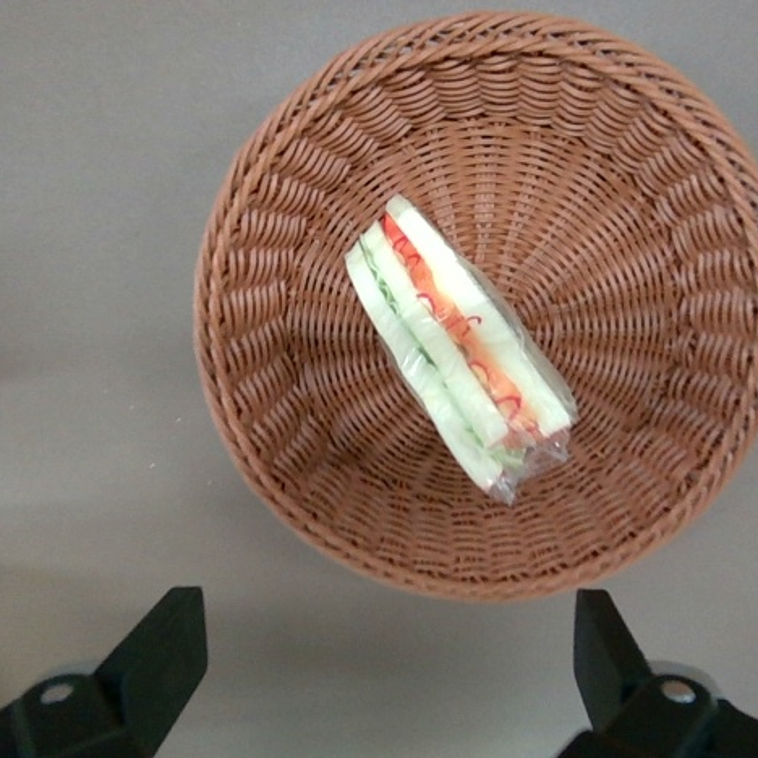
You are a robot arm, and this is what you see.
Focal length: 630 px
Compute the x-y correction (gripper frame, no approach) needed to point the gripper at the sandwich. No need to be exact. 2 cm to the right / 6 cm up
Looking at the image, how far left or right of the fingertips is the basket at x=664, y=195? No need to be exact. 13 cm to the right
How far is the sandwich from me, looking through this camera? No need to be exact. 27 cm
How far ahead of the fingertips is the basket, measured along the gripper's pointing direction? No need to be exact. 18 cm
